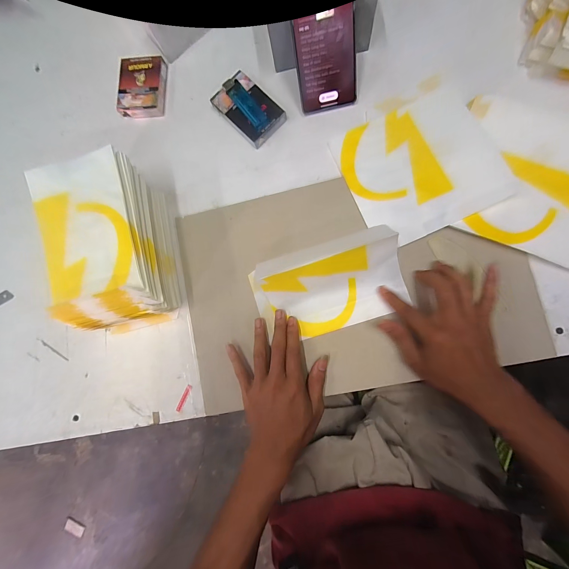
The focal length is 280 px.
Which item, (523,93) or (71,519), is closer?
(523,93)

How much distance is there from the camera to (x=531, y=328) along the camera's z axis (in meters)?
0.346

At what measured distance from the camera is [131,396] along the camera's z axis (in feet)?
1.346

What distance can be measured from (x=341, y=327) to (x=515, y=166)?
0.289 metres

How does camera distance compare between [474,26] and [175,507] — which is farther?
[175,507]

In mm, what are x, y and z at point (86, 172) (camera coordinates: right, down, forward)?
(-233, -131, 326)

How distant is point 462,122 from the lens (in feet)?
1.171

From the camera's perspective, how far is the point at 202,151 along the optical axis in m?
0.422

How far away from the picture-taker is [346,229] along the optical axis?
38.2cm

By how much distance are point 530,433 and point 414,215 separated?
0.264 meters

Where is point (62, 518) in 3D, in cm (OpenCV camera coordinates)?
(-97.4, 102.7, 121.5)

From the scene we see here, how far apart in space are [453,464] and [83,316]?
54.6 centimetres

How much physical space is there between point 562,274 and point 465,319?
0.521 feet

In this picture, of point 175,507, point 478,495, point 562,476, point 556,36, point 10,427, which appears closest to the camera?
point 562,476

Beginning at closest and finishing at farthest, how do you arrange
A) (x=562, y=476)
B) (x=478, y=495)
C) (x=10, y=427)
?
1. (x=562, y=476)
2. (x=478, y=495)
3. (x=10, y=427)

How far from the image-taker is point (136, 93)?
42.2cm

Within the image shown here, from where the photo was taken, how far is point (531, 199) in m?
0.340

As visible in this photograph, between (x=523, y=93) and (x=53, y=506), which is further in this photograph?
(x=53, y=506)

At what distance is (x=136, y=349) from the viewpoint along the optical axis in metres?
0.415

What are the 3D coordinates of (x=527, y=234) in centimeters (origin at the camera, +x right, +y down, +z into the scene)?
(30.3, -6.2, 34.6)

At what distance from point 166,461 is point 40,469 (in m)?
0.602

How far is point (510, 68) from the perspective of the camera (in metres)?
0.370

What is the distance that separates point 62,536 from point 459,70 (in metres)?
2.053
